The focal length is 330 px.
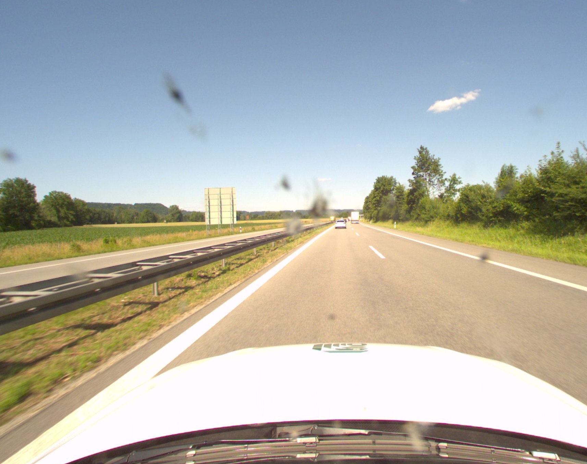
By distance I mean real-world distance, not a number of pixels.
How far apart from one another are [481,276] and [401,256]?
16.6 ft

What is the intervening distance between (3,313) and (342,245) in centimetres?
1665

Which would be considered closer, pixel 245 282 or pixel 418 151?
pixel 245 282

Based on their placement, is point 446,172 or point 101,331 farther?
point 446,172

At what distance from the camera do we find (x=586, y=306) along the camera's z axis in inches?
202

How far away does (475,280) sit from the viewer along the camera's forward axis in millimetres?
7689

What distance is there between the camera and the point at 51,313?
4.35 metres

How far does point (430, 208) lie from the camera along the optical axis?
42967 mm

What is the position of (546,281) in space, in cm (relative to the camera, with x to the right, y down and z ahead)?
(605, 118, 730)

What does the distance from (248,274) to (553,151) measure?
18.0m

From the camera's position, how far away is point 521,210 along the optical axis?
19.5m

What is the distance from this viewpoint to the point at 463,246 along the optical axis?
16863 mm

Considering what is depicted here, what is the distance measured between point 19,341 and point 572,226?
64.3ft

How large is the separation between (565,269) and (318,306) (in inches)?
319

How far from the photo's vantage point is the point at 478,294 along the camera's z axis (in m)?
6.25

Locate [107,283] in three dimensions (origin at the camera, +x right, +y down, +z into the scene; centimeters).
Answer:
(-267, 73, 529)

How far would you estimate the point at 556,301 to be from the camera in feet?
18.2

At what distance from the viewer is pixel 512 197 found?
2048 cm

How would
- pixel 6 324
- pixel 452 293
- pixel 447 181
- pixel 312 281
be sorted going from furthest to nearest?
pixel 447 181 → pixel 312 281 → pixel 452 293 → pixel 6 324

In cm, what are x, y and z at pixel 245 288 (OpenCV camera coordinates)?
(-101, 123, 773)

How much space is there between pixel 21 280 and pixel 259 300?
30.7ft

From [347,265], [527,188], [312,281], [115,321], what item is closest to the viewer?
[115,321]

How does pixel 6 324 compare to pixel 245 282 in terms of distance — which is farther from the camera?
pixel 245 282
